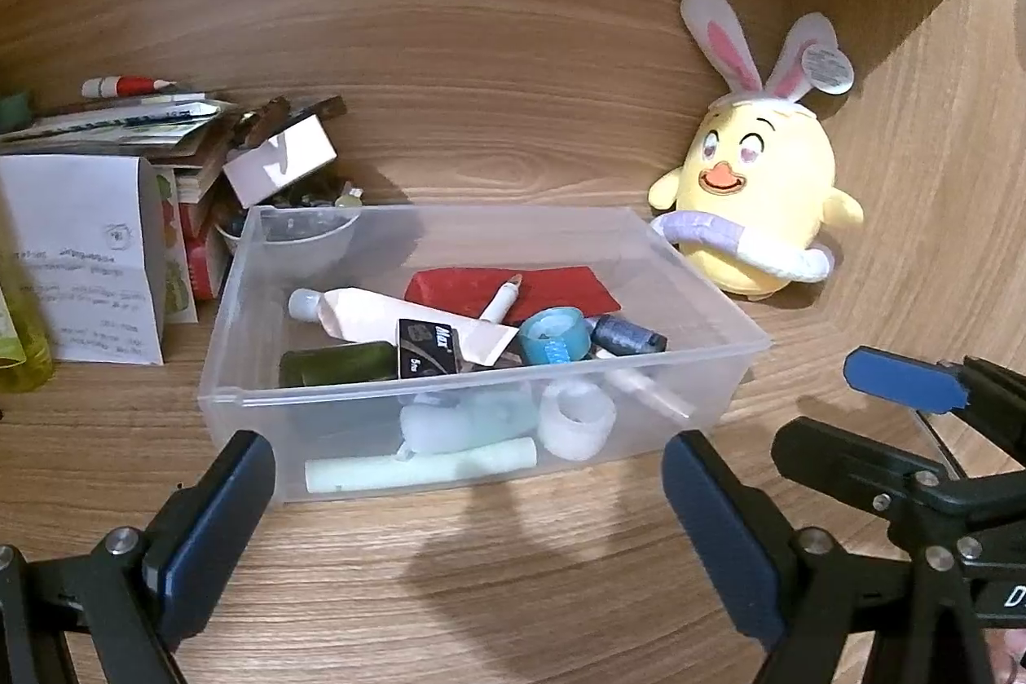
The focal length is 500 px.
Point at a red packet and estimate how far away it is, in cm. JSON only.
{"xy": [462, 290], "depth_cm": 30.9}
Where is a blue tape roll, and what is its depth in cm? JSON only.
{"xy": [557, 334], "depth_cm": 26.9}
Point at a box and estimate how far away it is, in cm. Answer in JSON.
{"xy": [376, 246], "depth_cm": 31.4}
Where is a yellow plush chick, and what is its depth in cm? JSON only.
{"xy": [761, 165], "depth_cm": 33.8}
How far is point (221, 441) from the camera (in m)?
0.165
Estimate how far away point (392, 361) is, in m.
0.227
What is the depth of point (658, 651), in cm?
15.7
